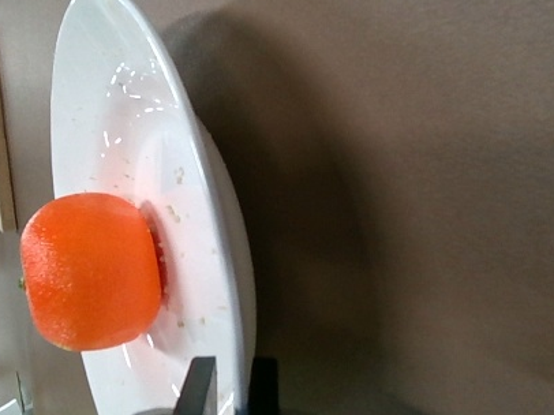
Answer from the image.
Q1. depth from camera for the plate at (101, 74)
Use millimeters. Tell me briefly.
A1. The distance from the camera to the plate at (101, 74) is 229 mm.

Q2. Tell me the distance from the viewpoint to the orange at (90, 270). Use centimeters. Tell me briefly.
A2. The estimated depth of the orange at (90, 270) from the camera is 21 cm.

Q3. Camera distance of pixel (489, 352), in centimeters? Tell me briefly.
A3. Pixel (489, 352) appears at a camera distance of 13 cm.

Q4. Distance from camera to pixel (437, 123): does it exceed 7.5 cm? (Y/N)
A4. Y.

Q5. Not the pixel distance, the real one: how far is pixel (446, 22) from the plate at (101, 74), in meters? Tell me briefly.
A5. The distance from pixel (446, 22) to the plate at (101, 74) is 0.16 m.

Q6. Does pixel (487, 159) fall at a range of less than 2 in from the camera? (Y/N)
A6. N.

